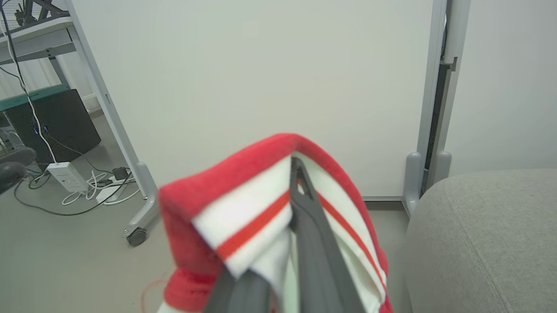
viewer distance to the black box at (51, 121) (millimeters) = 1572
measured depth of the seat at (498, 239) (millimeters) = 266
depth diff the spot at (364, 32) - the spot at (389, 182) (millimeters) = -192
